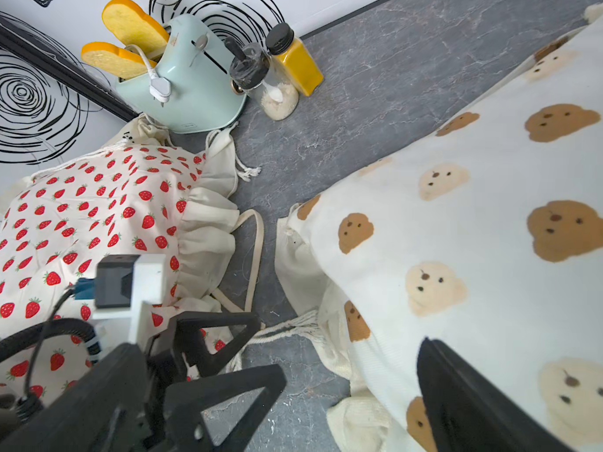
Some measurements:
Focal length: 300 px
**Q: how far are the fingertips from the yellow jar? Give it in cm.**
Measured at the fingertips, my distance to the yellow jar is 41.1 cm.

